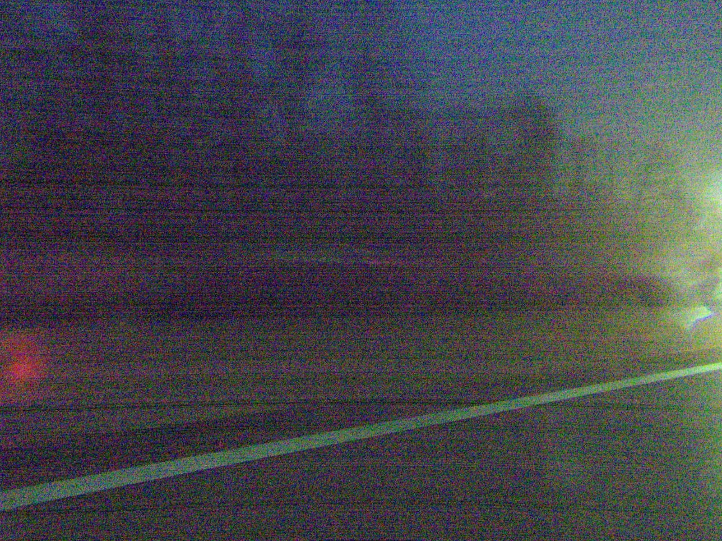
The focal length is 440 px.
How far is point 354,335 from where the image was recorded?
5595 mm

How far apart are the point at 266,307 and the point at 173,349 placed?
139 centimetres

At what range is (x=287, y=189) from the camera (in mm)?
43178

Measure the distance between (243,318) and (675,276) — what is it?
44.4ft

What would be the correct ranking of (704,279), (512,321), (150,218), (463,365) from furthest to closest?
(150,218), (704,279), (512,321), (463,365)

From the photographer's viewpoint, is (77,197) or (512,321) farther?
(77,197)

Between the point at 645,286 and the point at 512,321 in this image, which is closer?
the point at 512,321

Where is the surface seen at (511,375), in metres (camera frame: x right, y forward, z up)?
(2.30, 6.72, -1.54)

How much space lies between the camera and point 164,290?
5832 mm

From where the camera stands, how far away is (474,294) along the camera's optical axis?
8.00 m

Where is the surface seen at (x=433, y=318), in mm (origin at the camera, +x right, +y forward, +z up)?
(1042, 6310, -661)

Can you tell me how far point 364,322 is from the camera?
18.7ft

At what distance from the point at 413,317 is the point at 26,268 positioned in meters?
4.81

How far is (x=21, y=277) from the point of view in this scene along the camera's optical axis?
5383mm

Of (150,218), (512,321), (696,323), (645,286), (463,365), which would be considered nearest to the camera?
(463,365)

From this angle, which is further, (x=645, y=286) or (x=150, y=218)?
(x=150, y=218)

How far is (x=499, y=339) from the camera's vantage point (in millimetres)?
6913

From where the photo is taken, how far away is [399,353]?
594 cm

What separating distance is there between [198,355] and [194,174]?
31.9 meters

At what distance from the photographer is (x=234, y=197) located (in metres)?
44.6

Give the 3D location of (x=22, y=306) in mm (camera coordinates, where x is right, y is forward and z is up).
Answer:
(-3980, 5325, -409)

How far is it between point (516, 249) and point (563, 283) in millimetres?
63914

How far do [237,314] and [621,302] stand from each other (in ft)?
26.0
